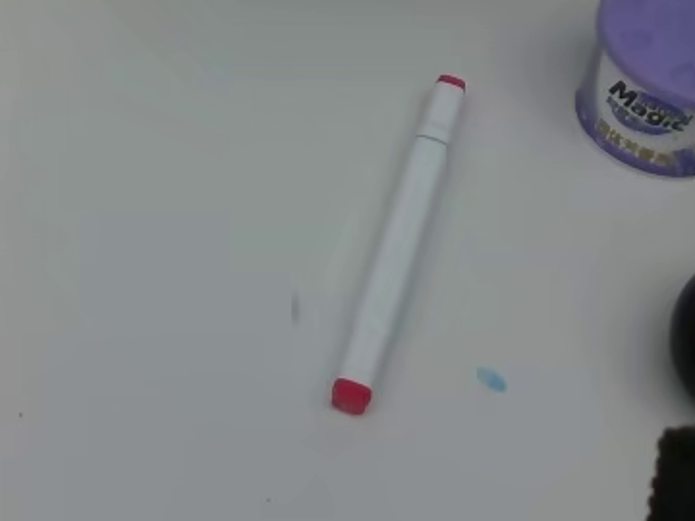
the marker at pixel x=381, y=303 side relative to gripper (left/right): right
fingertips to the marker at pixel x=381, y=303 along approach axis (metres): 0.36
